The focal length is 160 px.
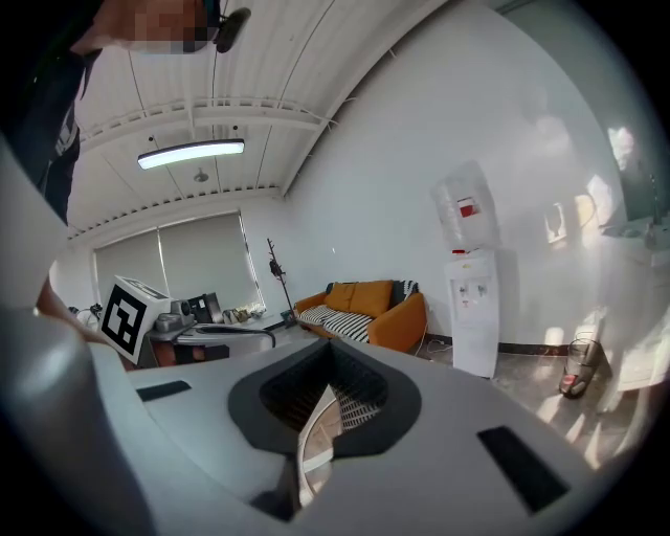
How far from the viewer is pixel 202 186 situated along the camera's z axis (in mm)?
2198

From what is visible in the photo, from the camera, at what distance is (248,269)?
2990mm

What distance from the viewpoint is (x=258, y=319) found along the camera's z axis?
2815mm

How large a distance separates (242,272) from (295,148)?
2.489 metres

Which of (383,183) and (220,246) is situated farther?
(220,246)

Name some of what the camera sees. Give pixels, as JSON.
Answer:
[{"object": "white water dispenser", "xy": [471, 305]}]

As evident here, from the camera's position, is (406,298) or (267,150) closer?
(406,298)

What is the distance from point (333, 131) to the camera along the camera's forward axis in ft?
5.635

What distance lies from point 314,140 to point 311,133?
0.111m

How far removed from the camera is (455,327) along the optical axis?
837 millimetres

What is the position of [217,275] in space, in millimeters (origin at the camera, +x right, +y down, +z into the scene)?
(-2229, 248, 2671)

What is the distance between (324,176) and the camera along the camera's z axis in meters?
2.119

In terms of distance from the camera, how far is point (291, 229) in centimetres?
335.8

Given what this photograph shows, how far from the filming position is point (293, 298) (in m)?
3.202

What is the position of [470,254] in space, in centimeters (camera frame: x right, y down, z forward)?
(80.9, -4.8, 74.8)

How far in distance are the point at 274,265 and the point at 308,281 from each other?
32.07 inches

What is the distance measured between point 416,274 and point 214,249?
3.402 m

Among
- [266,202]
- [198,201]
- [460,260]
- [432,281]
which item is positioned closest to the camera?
[460,260]
